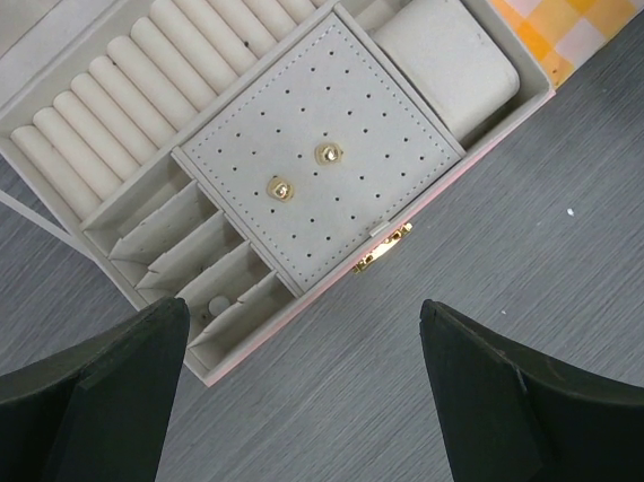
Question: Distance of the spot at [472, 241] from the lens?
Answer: 300 mm

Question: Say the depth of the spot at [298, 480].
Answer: 307 mm

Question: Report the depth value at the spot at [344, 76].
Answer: 220 mm

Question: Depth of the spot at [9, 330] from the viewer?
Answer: 299 mm

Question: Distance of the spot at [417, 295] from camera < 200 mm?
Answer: No

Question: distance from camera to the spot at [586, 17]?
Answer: 287 mm

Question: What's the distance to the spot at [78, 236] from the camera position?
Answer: 212 mm

